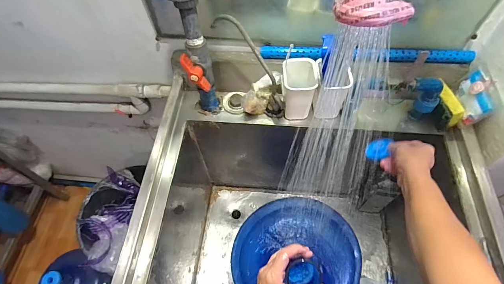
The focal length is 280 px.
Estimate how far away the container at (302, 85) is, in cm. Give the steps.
Edge pixels: (300, 57), (302, 120)
True size ~ 14.3 cm
Size in pixels = sqrt((302 - 300)**2 + (120 - 57)**2) = 63 px
Depth = focal length * true size / size in pixels = 280 * 14.3 / 63 = 63.6 cm
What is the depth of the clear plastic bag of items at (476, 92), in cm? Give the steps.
Edge pixels: (476, 68), (476, 123)
True size ~ 11.7 cm
Size in pixels = 123 - 68 = 55 px
Depth = focal length * true size / size in pixels = 280 * 11.7 / 55 = 59.6 cm
